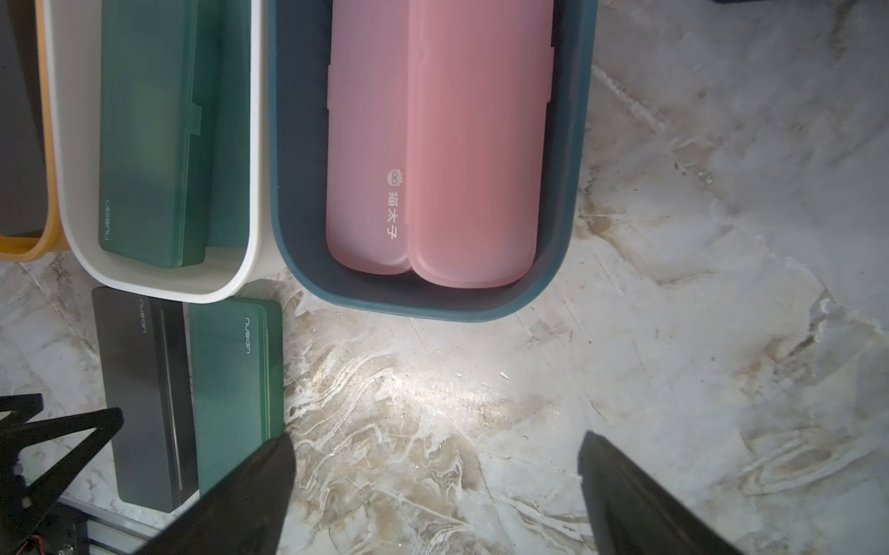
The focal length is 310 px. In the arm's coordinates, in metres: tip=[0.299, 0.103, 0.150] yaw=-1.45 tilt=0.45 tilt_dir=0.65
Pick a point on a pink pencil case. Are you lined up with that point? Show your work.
Pink pencil case: at (473, 68)
Going straight down, the gripper lands at: (484, 334)
Gap right in the image ~ -0.002 m
Gap up in the image ~ 0.144 m
Image right, in the arm's axes = (cos(yaw), sin(yaw)) = (cos(-1.45), sin(-1.45)) = (0.121, -0.993)
Image up, in the arm's axes = (-sin(yaw), cos(yaw)) = (0.993, 0.121)
Move = gap right * image right + gap up * image up = -0.002 * (0.121, -0.993) + 0.144 * (0.993, 0.121) = (0.143, 0.019) m
Target = tip + move = (0.299, 0.103) + (0.143, 0.019) = (0.442, 0.122) m
Distance to move = sqrt(0.143**2 + 0.019**2) = 0.144 m
Lined up (within 0.02 m)? 0.144 >= 0.02, so no
